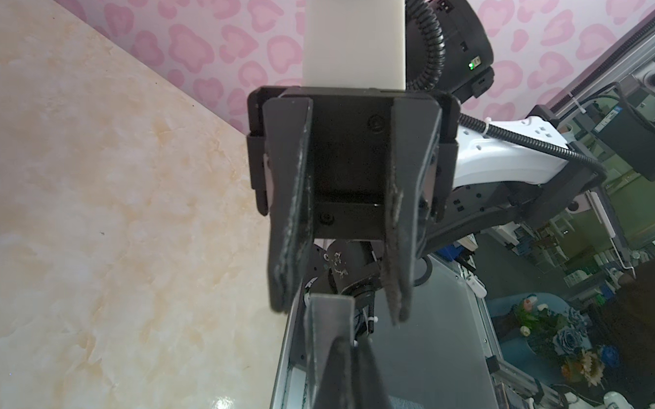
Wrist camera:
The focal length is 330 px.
(1) Does the surface at column 26, row 330 lie farther from the camera than the surface at column 125, row 312? (Y/N)
Solution: N
(2) Does the surface at column 72, row 40 lie farther from the camera than the surface at column 358, row 68? (Y/N)
Solution: Y
(3) Does the surface at column 117, row 148 lie farther from the camera than the surface at column 293, row 125? (Y/N)
Solution: Y
(4) Tell me the distance from the camera to the surface at column 429, row 398. (Unit: mm) No need to be exact.
Solution: I'd say 590 millimeters.
